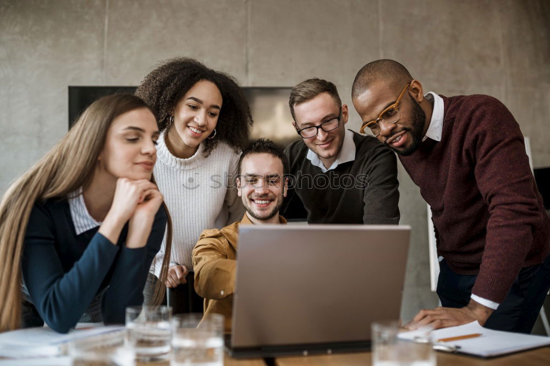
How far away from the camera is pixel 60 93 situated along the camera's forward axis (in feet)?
12.1

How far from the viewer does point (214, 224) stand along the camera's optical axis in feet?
7.77

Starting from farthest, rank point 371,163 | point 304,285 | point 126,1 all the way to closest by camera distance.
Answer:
point 126,1 → point 371,163 → point 304,285

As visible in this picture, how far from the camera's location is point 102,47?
3715 mm

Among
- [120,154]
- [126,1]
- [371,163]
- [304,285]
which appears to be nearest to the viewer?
[304,285]

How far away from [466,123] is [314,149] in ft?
2.33

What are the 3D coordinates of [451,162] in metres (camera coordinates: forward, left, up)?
(1.78, -0.65, 0.08)

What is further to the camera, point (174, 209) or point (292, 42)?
point (292, 42)

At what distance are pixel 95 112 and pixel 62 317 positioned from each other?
2.05 ft

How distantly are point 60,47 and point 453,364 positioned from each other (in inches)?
144

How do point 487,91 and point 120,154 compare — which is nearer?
point 120,154

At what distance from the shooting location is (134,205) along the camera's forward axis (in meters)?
1.37

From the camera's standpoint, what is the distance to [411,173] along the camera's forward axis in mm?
2029

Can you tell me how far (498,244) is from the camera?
1.45m

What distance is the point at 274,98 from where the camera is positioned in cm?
377

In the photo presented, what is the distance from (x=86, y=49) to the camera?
12.1 feet

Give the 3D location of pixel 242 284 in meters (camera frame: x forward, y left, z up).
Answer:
(0.97, 0.07, -0.21)

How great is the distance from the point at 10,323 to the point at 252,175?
3.62 ft

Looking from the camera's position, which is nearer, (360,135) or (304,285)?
(304,285)

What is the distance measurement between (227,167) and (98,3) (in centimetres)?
222

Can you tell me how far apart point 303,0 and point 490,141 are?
8.88 feet

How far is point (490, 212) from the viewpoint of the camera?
5.08 ft

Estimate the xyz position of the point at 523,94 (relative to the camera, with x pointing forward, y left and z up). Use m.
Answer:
(4.16, -2.15, 0.76)
